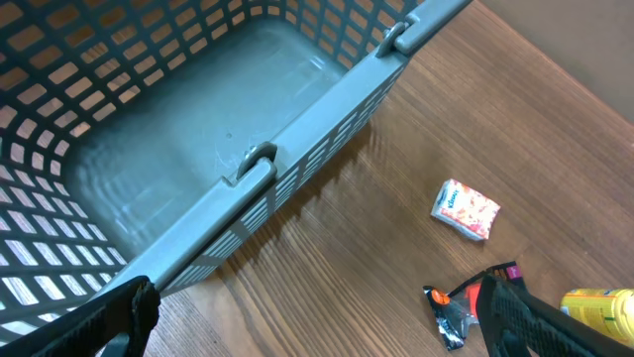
> Someone facing the camera is told to glance toward the blue-grey plastic basket @ (183, 103). With 12 o'clock straight ahead, should they glance nearer 9 o'clock or 3 o'clock?
A: 3 o'clock
B: 9 o'clock
A
> Which side of the image centre has room free of the blue-grey plastic basket @ (183, 103), right or left?
A: right
B: left
A
